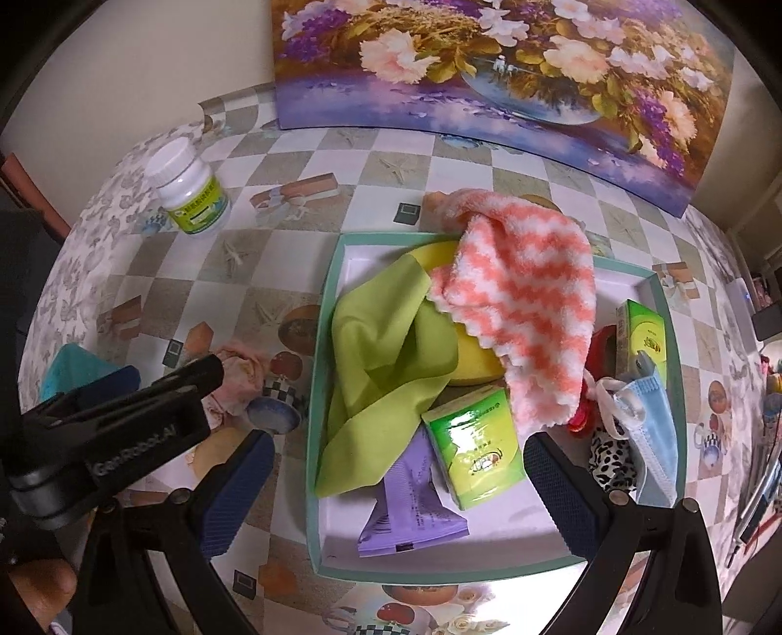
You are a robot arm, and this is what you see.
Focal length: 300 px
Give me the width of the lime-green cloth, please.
About 0.063 metres, judging by the image.

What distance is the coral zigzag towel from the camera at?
Roughly 0.169 metres from the viewpoint.

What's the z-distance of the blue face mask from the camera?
Roughly 0.131 metres.

